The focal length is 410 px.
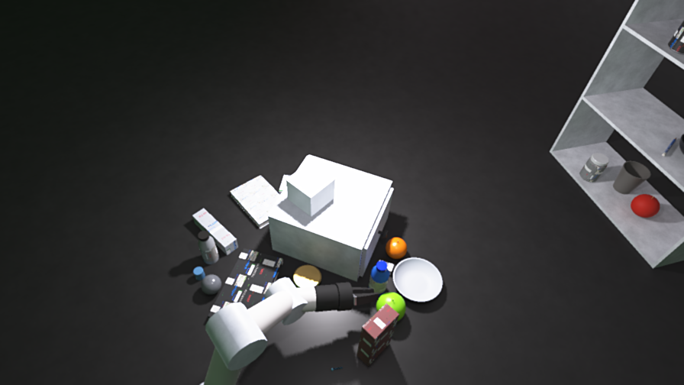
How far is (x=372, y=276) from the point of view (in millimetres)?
1173

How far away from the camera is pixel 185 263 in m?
1.274

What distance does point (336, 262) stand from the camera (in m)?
1.226

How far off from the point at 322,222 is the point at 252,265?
26.4 cm

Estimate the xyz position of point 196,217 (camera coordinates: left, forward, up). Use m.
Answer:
(0.471, 1.336, -0.080)

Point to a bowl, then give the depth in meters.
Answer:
[417, 279], 1.267 meters

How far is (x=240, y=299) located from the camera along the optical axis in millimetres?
1179

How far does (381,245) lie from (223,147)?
2.441 feet

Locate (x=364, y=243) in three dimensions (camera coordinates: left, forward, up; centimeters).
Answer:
(-6.3, 115.0, -14.1)

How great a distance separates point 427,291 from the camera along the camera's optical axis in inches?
48.91

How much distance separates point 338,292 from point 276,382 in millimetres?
279

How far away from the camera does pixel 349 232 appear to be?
116.5cm

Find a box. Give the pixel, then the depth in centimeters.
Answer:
(311,189), 115.2 centimeters

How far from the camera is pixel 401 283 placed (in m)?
1.253

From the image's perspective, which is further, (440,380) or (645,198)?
(645,198)

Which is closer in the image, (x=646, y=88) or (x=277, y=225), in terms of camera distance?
(x=277, y=225)

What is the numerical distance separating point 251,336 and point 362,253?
507 millimetres

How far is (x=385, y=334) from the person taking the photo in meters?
1.024

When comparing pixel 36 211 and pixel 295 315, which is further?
pixel 36 211
